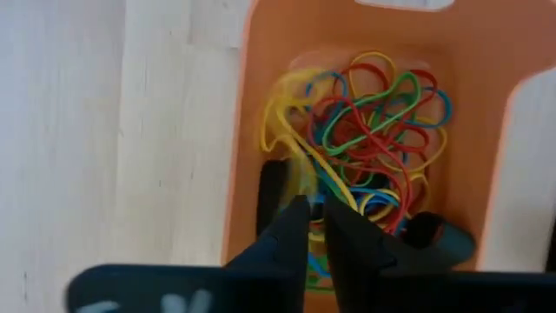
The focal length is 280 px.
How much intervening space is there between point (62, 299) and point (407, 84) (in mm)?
300

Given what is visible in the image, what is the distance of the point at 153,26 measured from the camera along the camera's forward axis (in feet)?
0.652

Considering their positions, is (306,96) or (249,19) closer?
(249,19)

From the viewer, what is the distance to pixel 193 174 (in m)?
0.206

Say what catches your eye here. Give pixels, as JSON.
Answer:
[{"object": "yellow band", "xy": [291, 130]}]

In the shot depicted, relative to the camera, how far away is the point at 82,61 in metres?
0.202

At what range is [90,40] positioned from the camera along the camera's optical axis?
201mm

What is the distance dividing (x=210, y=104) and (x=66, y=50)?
112 mm

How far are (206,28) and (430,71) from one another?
0.157 meters

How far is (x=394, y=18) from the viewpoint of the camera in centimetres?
15.5

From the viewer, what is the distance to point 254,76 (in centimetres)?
13.8

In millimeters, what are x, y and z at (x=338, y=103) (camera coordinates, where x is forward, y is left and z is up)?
(184, -38, 37)

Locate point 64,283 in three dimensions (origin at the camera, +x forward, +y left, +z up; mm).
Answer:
(215, 167, -95)

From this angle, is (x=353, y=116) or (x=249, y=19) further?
(x=353, y=116)

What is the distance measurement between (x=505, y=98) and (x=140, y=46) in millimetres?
231

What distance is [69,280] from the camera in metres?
0.214

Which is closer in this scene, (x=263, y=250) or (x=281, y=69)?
(x=263, y=250)

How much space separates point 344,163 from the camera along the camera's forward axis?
17.3 centimetres
